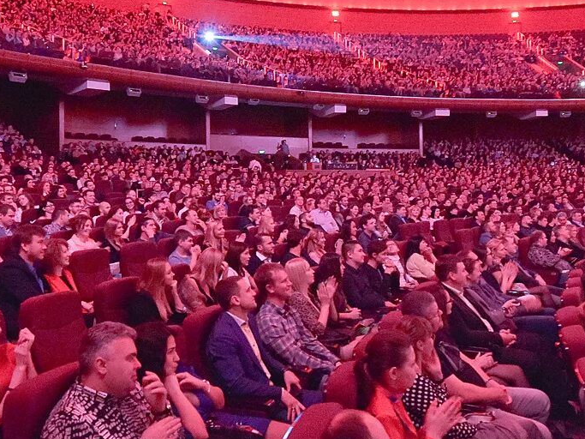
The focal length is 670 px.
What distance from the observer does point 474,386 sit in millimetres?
2905

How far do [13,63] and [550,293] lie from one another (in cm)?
1101

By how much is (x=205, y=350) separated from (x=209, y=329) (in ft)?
0.34

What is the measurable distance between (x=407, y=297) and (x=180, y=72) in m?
13.1

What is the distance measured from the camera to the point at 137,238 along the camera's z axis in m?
7.02

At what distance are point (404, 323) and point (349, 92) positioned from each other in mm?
15971

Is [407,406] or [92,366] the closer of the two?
[92,366]

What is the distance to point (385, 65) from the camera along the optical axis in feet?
65.7

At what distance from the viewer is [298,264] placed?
4.14 m

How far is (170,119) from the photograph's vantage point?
18.4 metres

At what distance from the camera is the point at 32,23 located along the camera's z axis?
611 inches

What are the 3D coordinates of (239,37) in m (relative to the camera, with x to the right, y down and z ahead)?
(-1.61, -5.52, 19.96)

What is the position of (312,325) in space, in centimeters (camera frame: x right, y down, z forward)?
(12, 62, 401)

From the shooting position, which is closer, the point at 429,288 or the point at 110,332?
the point at 110,332

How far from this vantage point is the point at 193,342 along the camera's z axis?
301 cm

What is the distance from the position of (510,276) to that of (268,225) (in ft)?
9.00

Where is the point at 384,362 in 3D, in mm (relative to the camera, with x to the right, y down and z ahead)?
(306, 473, 2258)

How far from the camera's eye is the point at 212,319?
123 inches

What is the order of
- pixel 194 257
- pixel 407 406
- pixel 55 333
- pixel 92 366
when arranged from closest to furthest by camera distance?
pixel 92 366 < pixel 407 406 < pixel 55 333 < pixel 194 257

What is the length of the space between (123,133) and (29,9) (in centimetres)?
372

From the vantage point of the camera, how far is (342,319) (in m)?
4.91

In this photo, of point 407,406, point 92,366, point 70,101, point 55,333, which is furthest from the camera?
point 70,101

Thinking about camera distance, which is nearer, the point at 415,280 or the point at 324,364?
the point at 324,364
